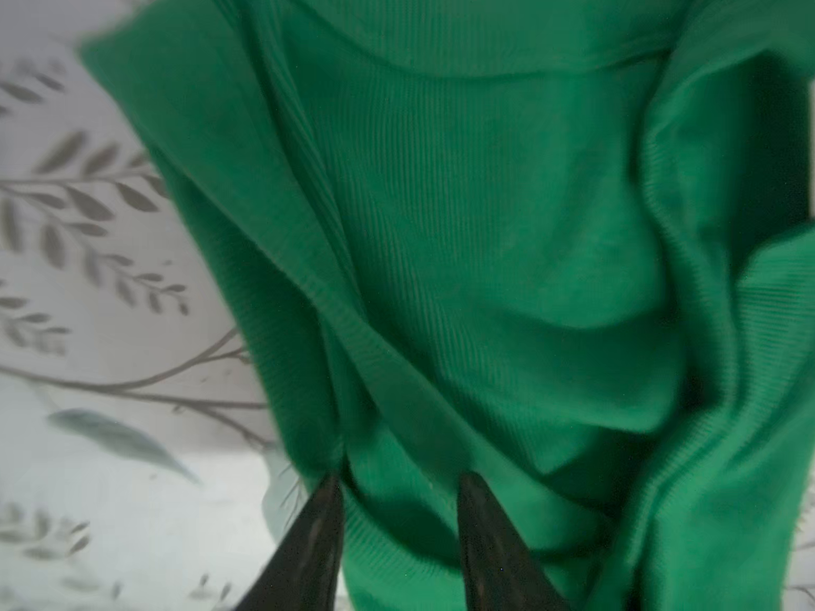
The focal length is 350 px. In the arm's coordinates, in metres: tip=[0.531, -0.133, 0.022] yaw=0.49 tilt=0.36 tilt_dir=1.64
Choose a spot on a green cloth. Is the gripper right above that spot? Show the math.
Green cloth: pixel (489, 182)
Spot straight below the gripper: (397, 474)
Gap right in the picture ~ 0.024 m
Gap up in the picture ~ 0.078 m
Picture right, in the arm's axes = (cos(yaw), sin(yaw)) = (cos(0.49), sin(0.49)) = (0.882, 0.471)
Picture up, in the arm's axes = (-sin(yaw), cos(yaw)) = (-0.471, 0.882)
Move = gap right * picture right + gap up * picture up = 0.024 * (0.882, 0.471) + 0.078 * (-0.471, 0.882) = (-0.016, 0.080) m
Target = tip + move = (0.531, -0.133) + (-0.016, 0.080) = (0.515, -0.053) m
Length of the move = sqrt((-0.016)**2 + 0.080**2) = 0.082 m
Lined up (within 0.02 m)? 0.082 >= 0.02, so no
